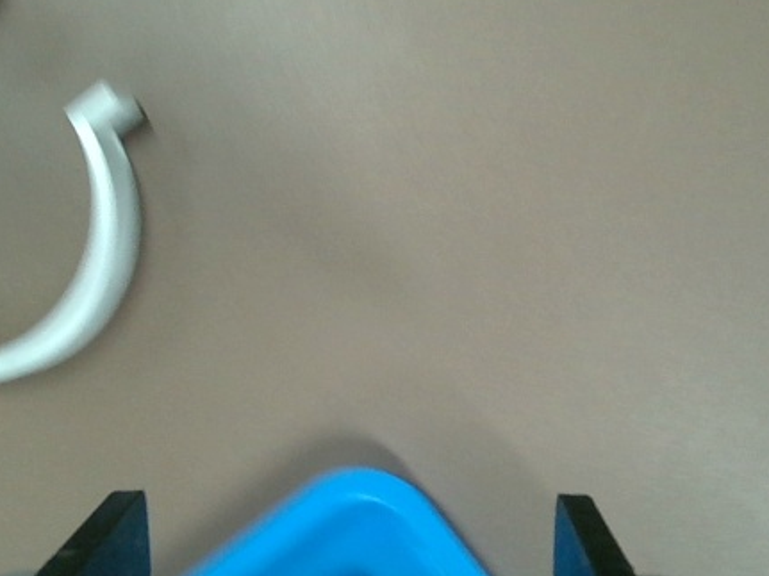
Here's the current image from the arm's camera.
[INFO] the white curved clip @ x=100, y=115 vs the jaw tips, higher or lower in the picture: higher
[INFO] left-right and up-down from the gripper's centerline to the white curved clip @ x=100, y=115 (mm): left: 131, up: 121
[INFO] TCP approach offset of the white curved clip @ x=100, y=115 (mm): 176
